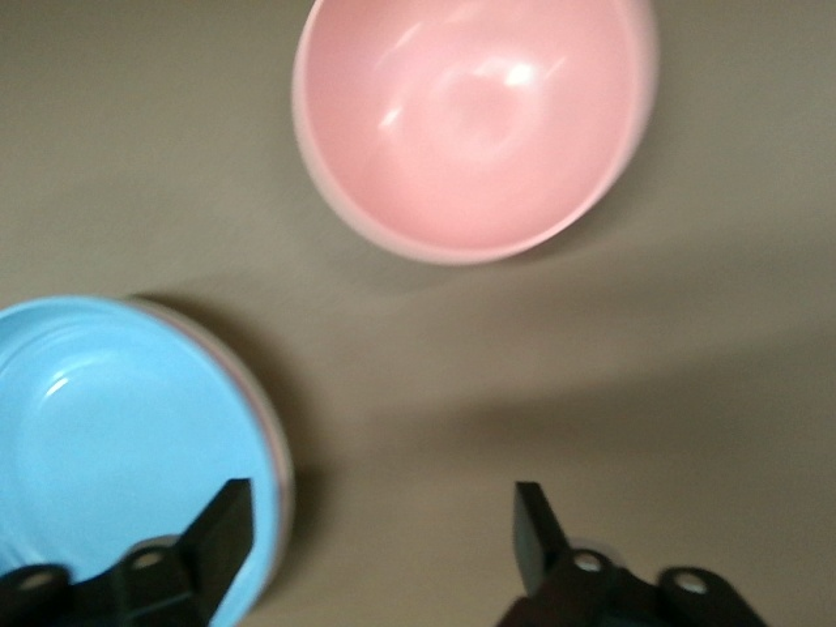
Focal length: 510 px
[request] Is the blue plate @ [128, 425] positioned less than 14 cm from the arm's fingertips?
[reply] No.
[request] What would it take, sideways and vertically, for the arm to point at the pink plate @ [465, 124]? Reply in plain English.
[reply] The lateral and vertical move bringing the gripper in line with the pink plate @ [465, 124] is 3.3 cm to the right and 14.1 cm up.
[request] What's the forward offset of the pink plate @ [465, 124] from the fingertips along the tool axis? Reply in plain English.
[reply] Moving straight along its axis, the tool tip reaches the level of the pink plate @ [465, 124] after 9.4 cm.
